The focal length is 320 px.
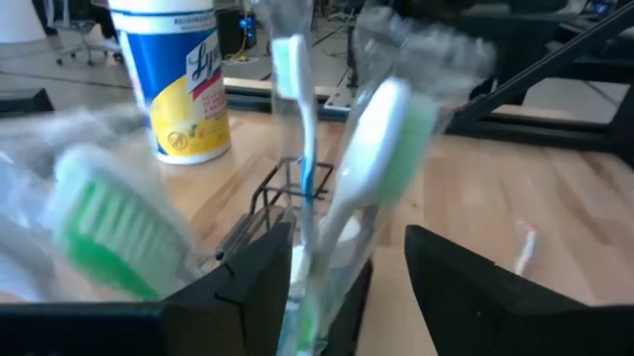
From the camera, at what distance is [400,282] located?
274 millimetres

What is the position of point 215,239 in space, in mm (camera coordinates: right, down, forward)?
(-100, 55, 307)

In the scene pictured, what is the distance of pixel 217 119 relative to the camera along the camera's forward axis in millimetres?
404

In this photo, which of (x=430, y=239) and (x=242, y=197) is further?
(x=242, y=197)

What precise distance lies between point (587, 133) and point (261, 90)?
54.2 cm

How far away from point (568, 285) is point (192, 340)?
341mm

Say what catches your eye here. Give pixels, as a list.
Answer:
- wrapped toothbrush (367, 168)

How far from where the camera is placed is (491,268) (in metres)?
0.07

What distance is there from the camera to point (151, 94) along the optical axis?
14.03 inches

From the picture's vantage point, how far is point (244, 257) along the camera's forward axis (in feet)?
0.26

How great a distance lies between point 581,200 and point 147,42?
532 mm

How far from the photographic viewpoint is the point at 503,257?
305 millimetres

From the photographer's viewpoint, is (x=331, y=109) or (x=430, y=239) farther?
(x=331, y=109)

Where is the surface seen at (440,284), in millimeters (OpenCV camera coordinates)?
(31, 26, 81)

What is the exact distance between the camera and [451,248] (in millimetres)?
86

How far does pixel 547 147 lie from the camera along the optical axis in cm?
51.7

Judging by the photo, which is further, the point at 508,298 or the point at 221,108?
the point at 221,108

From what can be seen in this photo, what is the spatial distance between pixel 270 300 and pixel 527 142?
0.56 metres
